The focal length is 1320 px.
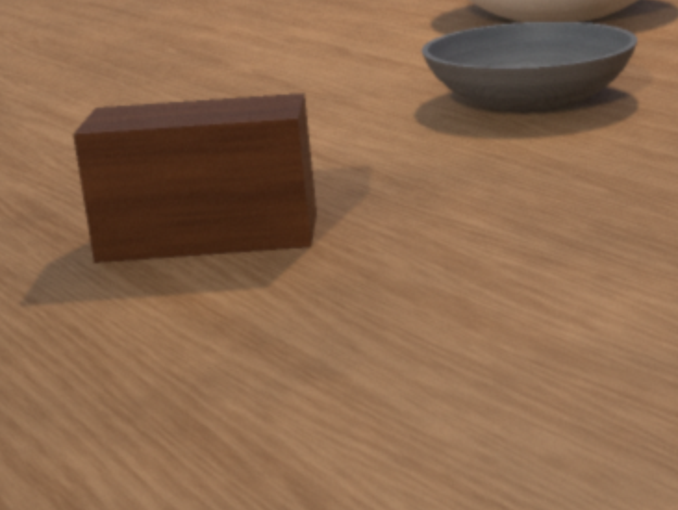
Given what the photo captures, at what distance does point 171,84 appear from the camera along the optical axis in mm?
719

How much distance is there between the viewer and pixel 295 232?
45.9cm

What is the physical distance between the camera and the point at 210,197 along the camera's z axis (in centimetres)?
45.6

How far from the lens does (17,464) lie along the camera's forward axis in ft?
1.100

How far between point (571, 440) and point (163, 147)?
19.3cm

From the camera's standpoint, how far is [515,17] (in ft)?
2.590

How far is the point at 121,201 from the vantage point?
1.502ft

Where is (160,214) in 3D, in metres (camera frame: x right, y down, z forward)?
(-0.061, -0.014, 0.459)

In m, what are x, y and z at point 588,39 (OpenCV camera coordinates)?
(0.123, -0.106, 0.645)

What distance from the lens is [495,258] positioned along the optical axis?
0.435 meters

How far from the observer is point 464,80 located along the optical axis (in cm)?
58.8

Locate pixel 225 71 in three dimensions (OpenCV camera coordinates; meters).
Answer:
(-0.063, -0.102, 0.739)

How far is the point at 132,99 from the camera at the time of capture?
0.694m
